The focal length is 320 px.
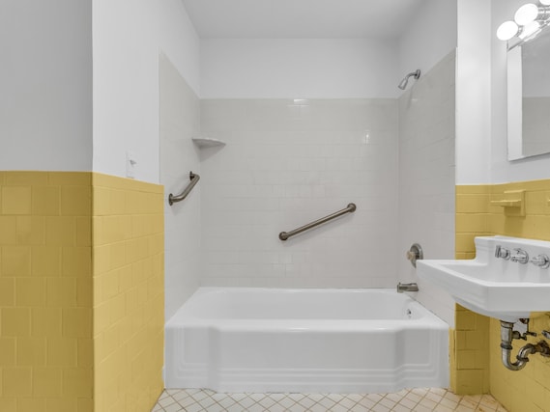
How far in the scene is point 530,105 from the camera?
1.44 m

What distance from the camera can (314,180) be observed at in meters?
2.45

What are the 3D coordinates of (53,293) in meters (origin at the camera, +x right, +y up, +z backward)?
(-0.73, -0.29, -1.07)

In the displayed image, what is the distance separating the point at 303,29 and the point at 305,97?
1.52ft

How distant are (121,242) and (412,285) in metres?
1.71

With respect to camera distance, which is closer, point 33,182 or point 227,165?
point 33,182

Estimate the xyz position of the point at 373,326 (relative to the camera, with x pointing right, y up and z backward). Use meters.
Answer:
(0.51, -0.63, -1.67)

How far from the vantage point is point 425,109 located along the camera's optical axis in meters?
1.99

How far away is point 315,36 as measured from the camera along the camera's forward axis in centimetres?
238

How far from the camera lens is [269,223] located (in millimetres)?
2462

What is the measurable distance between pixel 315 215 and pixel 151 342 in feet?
4.60

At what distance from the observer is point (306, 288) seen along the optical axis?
8.00 ft

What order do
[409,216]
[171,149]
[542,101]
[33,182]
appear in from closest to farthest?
[33,182], [542,101], [171,149], [409,216]

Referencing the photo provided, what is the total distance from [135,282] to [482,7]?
7.03ft

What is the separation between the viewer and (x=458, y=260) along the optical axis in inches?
61.3

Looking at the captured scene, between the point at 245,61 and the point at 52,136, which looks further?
the point at 245,61

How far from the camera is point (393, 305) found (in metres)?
2.26

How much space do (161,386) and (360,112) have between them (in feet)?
7.17

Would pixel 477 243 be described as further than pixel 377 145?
No

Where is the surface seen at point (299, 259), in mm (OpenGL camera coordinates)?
(185, -405, -2459)

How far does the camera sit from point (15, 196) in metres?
1.07

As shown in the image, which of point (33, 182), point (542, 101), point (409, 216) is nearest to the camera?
point (33, 182)

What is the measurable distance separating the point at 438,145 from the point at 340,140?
758mm
